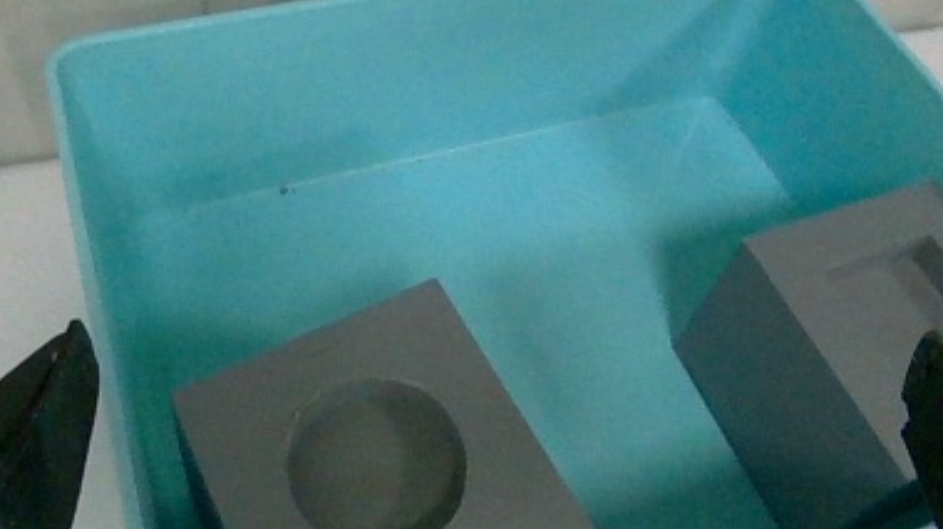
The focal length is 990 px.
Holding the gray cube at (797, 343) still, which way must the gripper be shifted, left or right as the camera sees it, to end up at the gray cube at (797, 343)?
right
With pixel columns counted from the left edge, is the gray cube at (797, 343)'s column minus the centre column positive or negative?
positive
